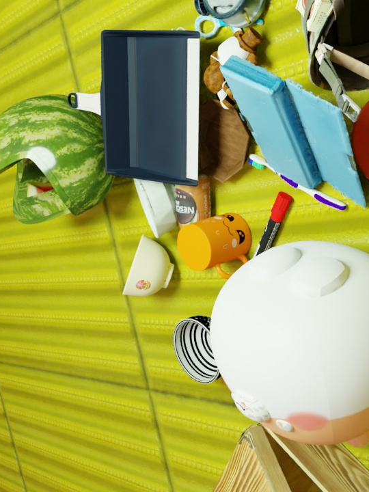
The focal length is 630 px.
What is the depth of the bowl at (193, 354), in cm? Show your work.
Endpoints: (188, 317), (201, 383)
Physical span: about 12.1 cm
Span in the image = sqrt((201 - 188)^2 + (383 - 317)^2) = 67 px
Distance = focal length * physical span / span in the image = 630 * 12.1 / 67 = 113.8 cm
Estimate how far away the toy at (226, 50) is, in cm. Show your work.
Endpoints: (255, 29), (217, 99)
Physical span: about 11.7 cm
Span in the image = sqrt((255 - 217)^2 + (99 - 29)^2) = 80 px
Distance = focal length * physical span / span in the image = 630 * 11.7 / 80 = 92.1 cm
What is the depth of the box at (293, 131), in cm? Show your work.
Endpoints: (231, 57), (365, 206)
Physical span: about 25.8 cm
Span in the image = sqrt((365 - 231)^2 + (206 - 57)^2) = 200 px
Distance = focal length * physical span / span in the image = 630 * 25.8 / 200 = 81.3 cm
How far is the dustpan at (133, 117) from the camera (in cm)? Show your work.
Endpoints: (133, 30), (133, 178)
Physical span: about 24.5 cm
Span in the image = 178 - 30 = 148 px
Distance = focal length * physical span / span in the image = 630 * 24.5 / 148 = 104.3 cm
